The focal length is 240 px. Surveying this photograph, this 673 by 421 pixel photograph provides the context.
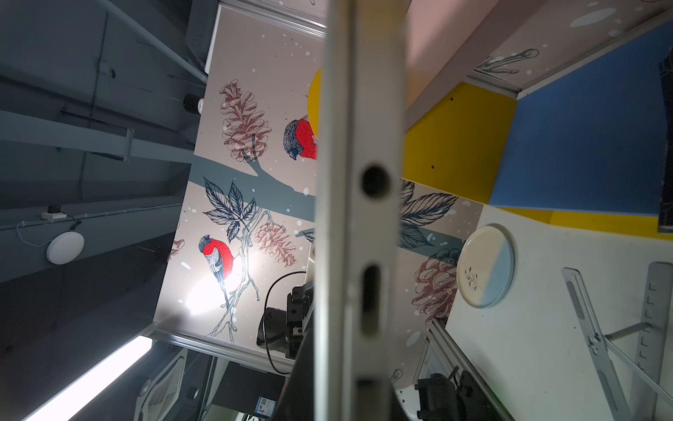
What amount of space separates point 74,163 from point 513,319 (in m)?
3.033

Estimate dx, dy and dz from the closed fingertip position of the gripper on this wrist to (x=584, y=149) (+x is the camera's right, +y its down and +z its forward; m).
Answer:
(0.321, -0.121, 0.212)

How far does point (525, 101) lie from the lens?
0.441 meters

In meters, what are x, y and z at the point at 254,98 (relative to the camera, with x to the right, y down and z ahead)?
(-0.265, -0.324, 0.750)

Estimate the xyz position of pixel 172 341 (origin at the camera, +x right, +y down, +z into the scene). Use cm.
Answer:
(-54.7, 41.1, 78.1)

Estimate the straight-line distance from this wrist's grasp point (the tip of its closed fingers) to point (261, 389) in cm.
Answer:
101.5

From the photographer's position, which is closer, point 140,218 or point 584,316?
point 584,316

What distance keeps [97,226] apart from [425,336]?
8.119 feet

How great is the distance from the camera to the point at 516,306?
514mm

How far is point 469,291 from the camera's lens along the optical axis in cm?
66.3

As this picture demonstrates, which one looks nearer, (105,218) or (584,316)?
(584,316)

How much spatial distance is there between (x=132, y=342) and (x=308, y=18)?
102.0 centimetres

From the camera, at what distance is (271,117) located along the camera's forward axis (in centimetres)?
75.7

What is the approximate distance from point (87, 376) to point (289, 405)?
0.847 meters

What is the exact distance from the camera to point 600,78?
1.018 ft

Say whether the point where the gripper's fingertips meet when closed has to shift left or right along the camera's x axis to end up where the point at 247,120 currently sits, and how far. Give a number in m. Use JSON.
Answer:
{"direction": "left", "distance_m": 0.291}

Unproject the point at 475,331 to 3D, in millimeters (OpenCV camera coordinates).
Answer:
(358, 300, 615)

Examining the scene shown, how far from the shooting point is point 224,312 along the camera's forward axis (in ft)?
2.672

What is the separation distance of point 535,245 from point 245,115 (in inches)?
33.07

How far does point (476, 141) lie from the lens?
46.6cm

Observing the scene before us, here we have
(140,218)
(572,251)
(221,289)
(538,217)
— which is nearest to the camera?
(572,251)

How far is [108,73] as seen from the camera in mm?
1986

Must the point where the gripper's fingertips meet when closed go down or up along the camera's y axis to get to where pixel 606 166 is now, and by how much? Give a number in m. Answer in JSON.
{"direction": "up", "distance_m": 0.096}

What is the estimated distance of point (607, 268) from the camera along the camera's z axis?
37.0cm

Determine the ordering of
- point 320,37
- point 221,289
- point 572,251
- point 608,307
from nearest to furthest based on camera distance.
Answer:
point 608,307 < point 572,251 < point 320,37 < point 221,289

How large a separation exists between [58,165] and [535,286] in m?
3.019
